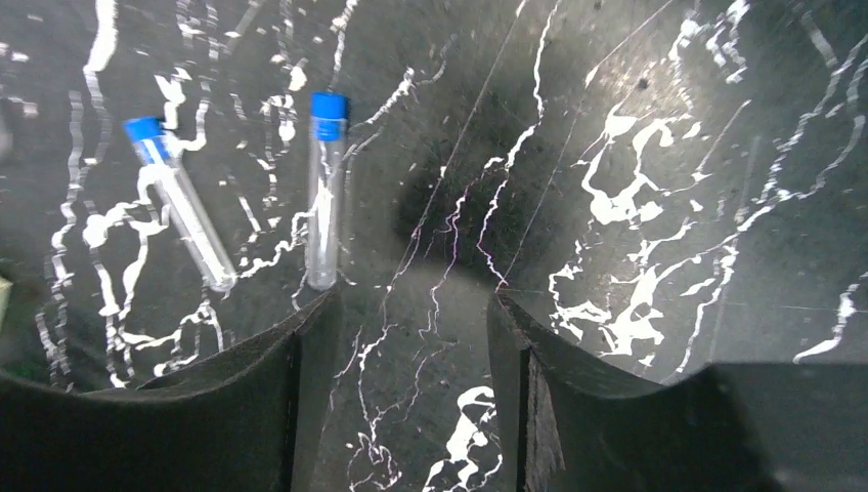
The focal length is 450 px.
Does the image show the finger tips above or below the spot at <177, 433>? The finger tips appear above the spot at <177, 433> in the image.
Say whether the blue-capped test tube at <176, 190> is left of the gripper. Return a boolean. True
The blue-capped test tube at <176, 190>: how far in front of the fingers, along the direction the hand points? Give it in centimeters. Something like 7.3 centimeters.
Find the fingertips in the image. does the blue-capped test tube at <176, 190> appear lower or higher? The blue-capped test tube at <176, 190> is higher in the image.
